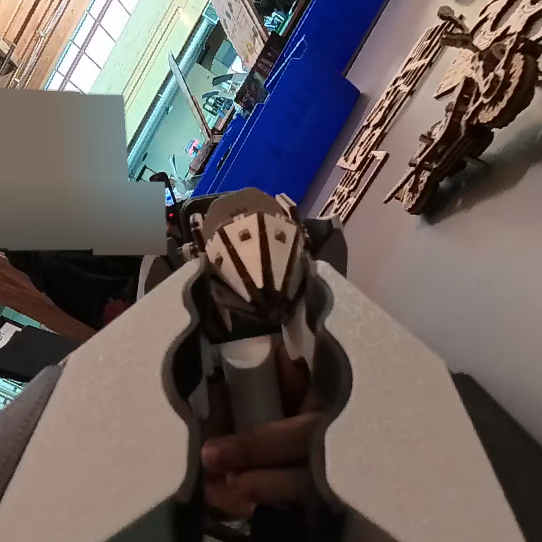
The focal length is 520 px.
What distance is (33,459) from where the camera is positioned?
0.07 m

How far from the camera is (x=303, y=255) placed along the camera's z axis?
0.15 m

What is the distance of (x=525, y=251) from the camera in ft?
0.78

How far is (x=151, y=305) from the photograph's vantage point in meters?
0.11
